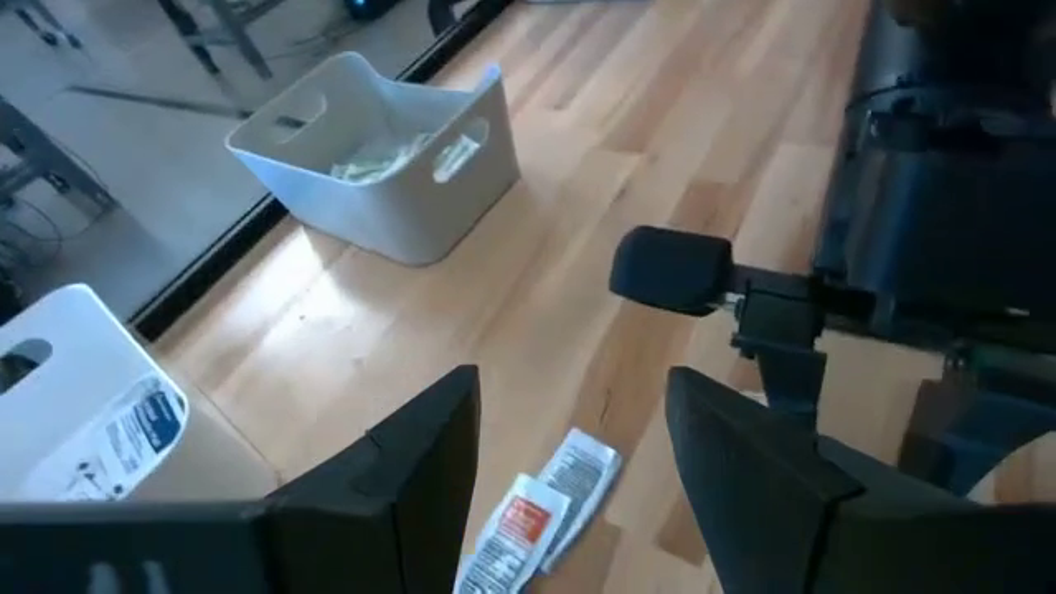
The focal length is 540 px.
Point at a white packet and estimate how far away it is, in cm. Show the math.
Location: (515, 537)
Endpoints: (482, 528), (540, 560)
Apparent size = √((540 - 482)² + (560 - 528)²) = 66 px
Real size ≈ 3.1 cm
Distance = focal length · real size / apparent size = 540 · 3.1 / 66 = 25.4 cm
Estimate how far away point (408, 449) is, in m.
0.07
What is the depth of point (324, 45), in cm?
329.9
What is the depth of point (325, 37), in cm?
334.6
